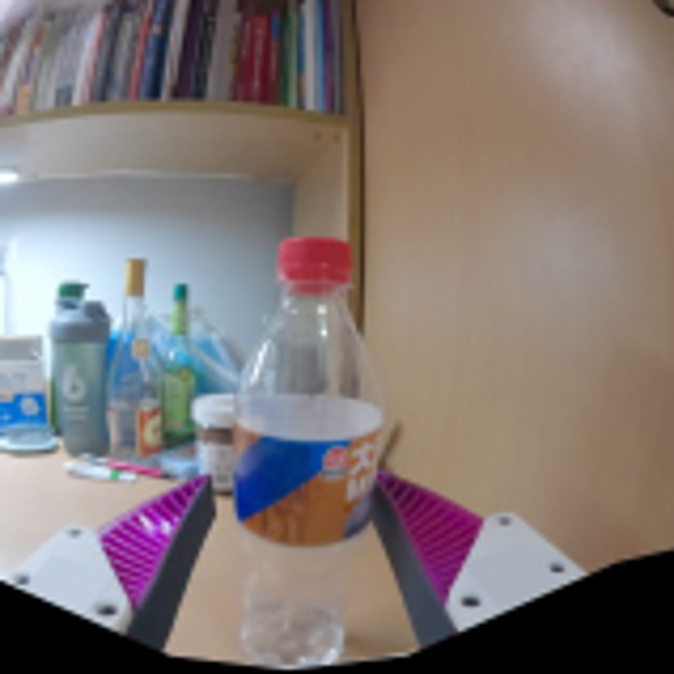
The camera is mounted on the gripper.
Which of the wooden shelf seen at (133, 129) or the large plain beige panel seen at (557, 201) is the shorter distance from the camera? Answer in JSON. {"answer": "large plain beige panel"}
What's the camera-distance offset of the point at (243, 264) beyond the green bottle seen at (82, 379) in centimeters? No need to be exact. Answer in JSON. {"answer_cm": 32}
Check: the yellow cap seen at (137, 277) nearer than 100 centimetres to camera? Answer in JSON. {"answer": true}
Is it the point at (2, 269) or the point at (82, 353) that's farther from the camera? Answer in JSON. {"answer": "point at (2, 269)"}
the depth at the point at (587, 209) in centimeters? No need to be exact. Answer in JSON. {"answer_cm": 17}
